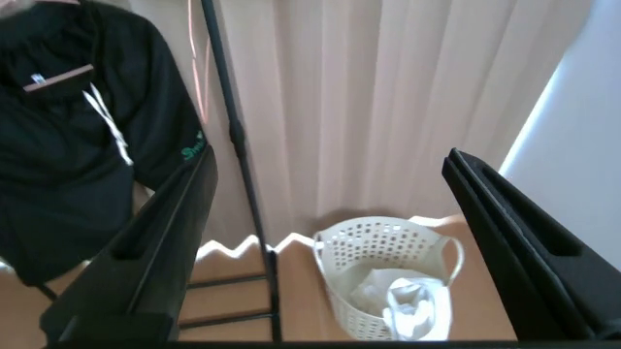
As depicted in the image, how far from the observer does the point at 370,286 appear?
1101mm

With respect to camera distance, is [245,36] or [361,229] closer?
[245,36]

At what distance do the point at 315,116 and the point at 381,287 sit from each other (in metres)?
0.616

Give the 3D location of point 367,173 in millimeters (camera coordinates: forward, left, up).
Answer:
(1242, -231, 7)

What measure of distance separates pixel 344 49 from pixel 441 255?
74.3 centimetres

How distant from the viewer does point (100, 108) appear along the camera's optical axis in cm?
60.8

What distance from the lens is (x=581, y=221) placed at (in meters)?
1.024

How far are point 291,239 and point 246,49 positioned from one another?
94.0cm

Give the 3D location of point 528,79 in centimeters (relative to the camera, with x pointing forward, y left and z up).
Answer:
(103.9, -73.0, 31.5)

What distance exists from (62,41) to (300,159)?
0.749 meters

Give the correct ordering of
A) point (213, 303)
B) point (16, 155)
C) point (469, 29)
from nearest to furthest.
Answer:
point (16, 155)
point (469, 29)
point (213, 303)

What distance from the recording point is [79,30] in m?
0.593

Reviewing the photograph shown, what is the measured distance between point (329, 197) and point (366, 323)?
19.86 inches

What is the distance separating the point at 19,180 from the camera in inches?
23.16

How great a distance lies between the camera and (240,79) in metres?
0.865

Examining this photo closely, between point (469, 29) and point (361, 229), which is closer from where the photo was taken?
point (469, 29)

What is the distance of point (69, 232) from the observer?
680 mm

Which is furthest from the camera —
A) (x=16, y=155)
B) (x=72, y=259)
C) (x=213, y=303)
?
(x=213, y=303)

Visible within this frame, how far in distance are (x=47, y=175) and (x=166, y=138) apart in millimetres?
260

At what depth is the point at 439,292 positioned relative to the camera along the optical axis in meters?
0.921

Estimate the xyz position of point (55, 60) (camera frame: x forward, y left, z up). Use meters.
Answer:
(0.579, 0.467, 0.211)

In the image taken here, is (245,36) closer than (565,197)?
Yes

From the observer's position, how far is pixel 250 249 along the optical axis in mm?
1472
